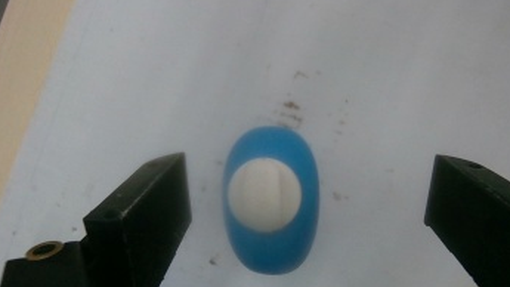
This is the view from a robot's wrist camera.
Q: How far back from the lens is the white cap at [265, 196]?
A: About 13.4 centimetres.
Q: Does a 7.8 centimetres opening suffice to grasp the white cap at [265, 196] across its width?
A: Yes.
